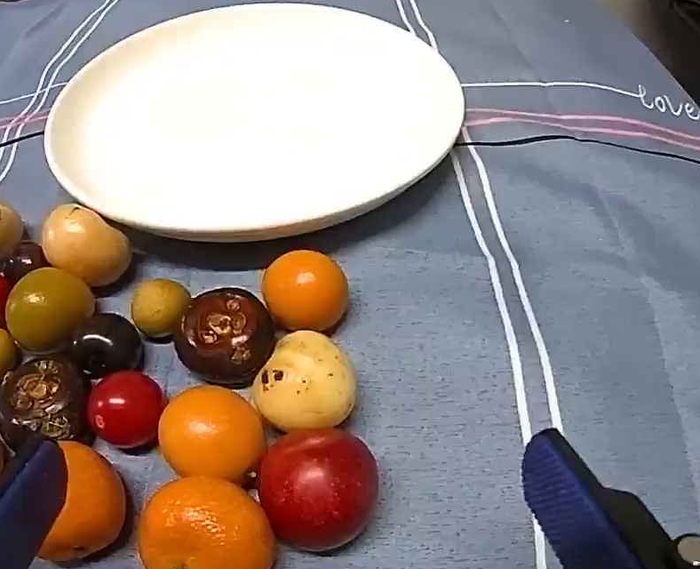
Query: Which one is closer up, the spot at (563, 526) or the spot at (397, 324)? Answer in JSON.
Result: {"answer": "spot at (563, 526)"}
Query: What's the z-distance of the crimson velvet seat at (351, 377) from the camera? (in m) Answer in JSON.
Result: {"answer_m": null}
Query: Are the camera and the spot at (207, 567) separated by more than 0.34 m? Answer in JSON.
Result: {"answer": false}
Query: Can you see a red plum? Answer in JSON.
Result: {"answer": true}
